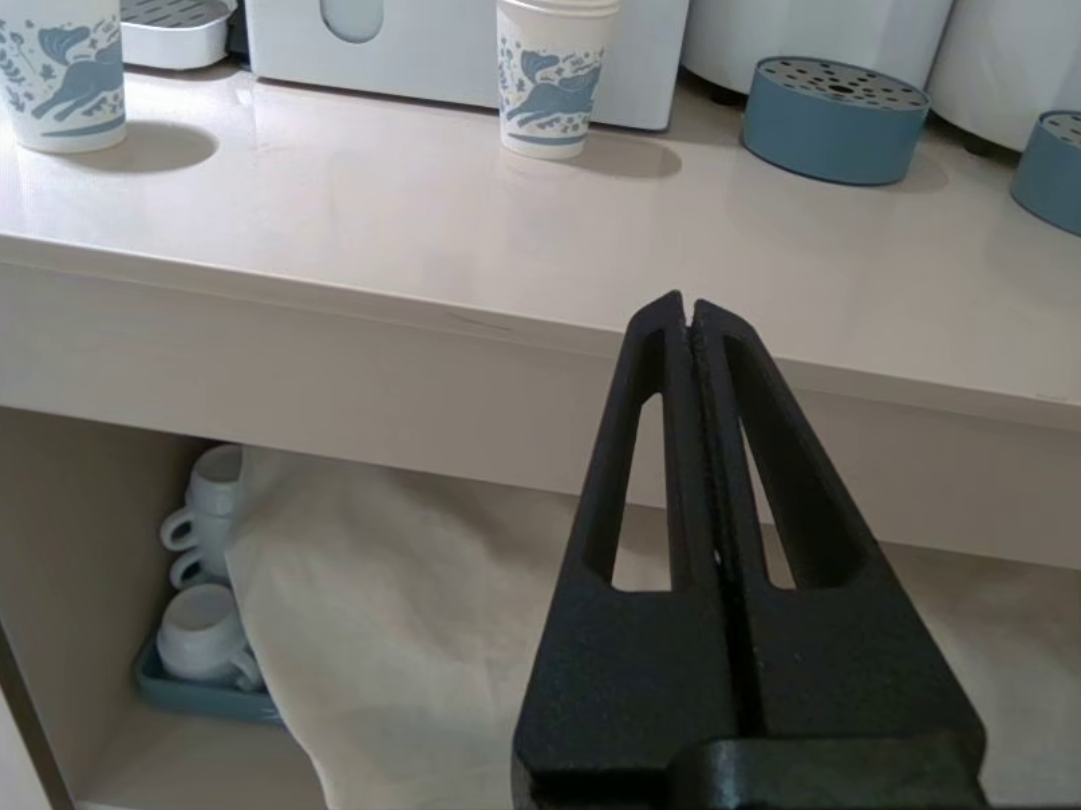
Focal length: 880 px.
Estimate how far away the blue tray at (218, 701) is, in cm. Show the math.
Real size ≈ 11.4 cm
Edge pixels: (136, 664), (264, 722)
Size in pixels = √((264 - 136)² + (722 - 664)²) = 141 px
Depth = focal length · real size / size in pixels = 880 · 11.4 / 141 = 71.1 cm
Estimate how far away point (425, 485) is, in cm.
69.6
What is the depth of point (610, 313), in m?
0.386
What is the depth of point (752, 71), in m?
0.648
